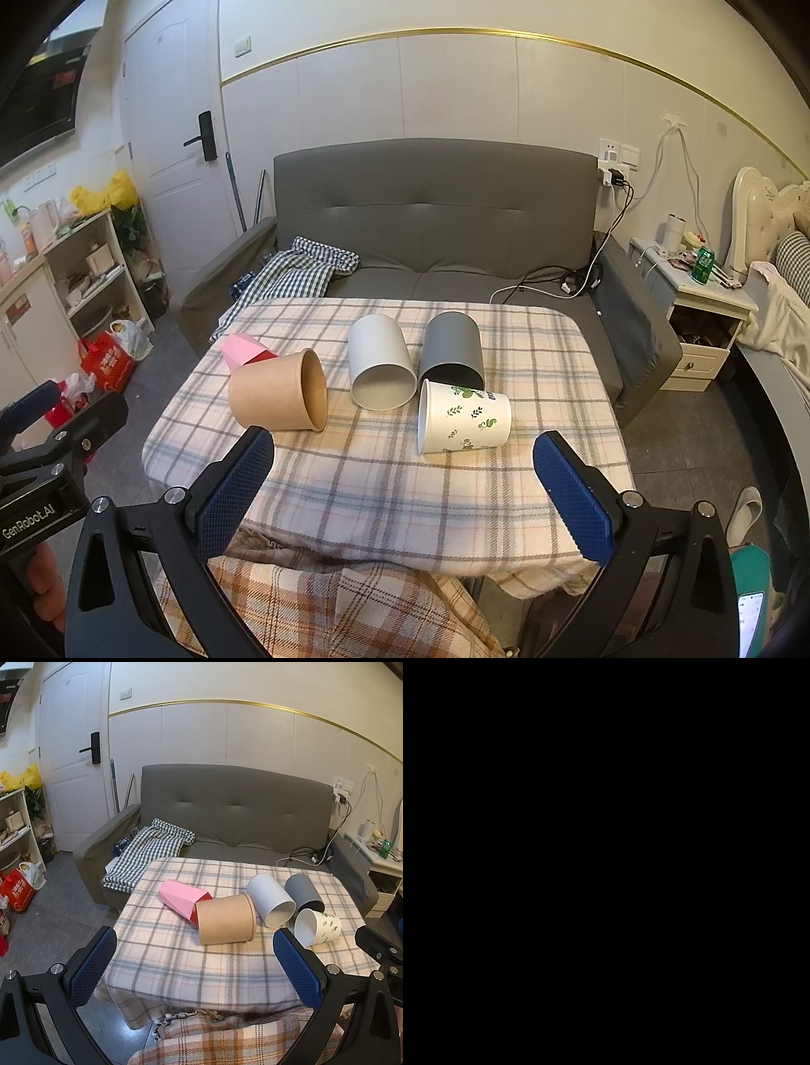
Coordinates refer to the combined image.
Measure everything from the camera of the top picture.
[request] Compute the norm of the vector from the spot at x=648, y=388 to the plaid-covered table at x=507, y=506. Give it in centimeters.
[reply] ~59.1 cm
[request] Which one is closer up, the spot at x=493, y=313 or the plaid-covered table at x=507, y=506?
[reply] the plaid-covered table at x=507, y=506
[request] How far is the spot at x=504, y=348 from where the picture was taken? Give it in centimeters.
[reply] ~42.3 cm
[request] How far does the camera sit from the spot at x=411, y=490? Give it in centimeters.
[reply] ~26.8 cm
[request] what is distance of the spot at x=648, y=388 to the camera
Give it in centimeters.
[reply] ~57.4 cm
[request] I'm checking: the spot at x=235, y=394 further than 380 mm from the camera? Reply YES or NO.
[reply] NO
